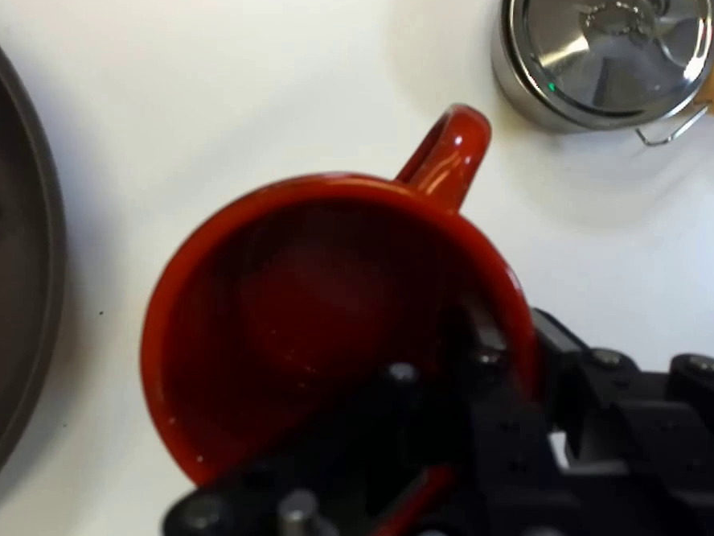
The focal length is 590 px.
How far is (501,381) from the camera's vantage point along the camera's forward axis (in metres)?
0.12

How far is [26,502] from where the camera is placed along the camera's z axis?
0.997 ft

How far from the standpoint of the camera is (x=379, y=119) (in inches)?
12.07

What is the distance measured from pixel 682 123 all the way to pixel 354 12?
0.602ft

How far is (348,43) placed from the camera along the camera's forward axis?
30.7 centimetres

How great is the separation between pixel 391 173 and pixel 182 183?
0.11 m

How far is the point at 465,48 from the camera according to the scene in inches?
12.09

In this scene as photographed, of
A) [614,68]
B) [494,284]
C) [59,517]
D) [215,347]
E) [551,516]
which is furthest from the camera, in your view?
[59,517]

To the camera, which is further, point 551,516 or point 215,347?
point 215,347

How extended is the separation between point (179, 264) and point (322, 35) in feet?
0.68

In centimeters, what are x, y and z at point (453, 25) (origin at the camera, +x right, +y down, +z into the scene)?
(5.1, -12.7, 30.7)

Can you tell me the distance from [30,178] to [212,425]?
0.20 m

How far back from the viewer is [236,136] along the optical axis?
30.6cm

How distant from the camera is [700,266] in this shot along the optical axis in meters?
0.31

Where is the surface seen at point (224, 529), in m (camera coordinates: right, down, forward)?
(-0.018, 0.036, 0.082)

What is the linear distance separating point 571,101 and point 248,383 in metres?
0.19

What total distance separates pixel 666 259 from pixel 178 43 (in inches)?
10.98

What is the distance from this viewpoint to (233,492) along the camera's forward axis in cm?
8.9

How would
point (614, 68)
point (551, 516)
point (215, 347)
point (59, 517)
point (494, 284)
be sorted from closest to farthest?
point (551, 516) → point (494, 284) → point (215, 347) → point (614, 68) → point (59, 517)

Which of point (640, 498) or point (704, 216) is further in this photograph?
point (704, 216)

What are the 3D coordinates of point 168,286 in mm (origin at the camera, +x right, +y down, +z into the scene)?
(-44, 4, 140)

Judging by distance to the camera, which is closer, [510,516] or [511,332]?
[510,516]

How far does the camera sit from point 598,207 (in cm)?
30.7
